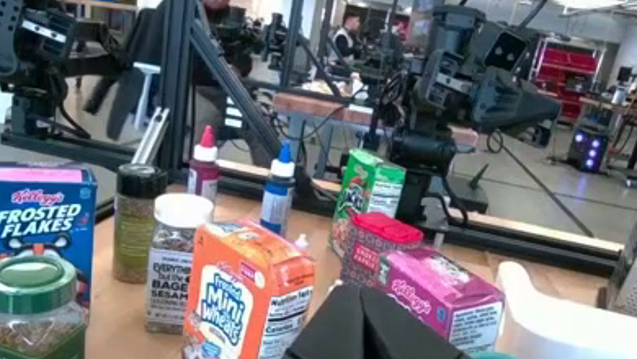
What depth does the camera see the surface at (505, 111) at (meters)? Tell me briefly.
The surface at (505, 111) lies at roughly 0.544 meters from the camera.
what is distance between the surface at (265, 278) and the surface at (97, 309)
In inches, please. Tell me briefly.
Measured point to point, the surface at (265, 278) and the surface at (97, 309) are 8.5 inches apart.
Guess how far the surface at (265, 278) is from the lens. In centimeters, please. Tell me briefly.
Seen from the camera, the surface at (265, 278) lies at a depth of 29.2 centimeters.
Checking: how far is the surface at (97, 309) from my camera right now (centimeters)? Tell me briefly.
Seen from the camera, the surface at (97, 309) lies at a depth of 43.3 centimeters.
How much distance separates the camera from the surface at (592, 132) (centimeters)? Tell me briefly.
The camera sees the surface at (592, 132) at a depth of 522.0 centimeters.
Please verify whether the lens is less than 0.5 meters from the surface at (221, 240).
Yes
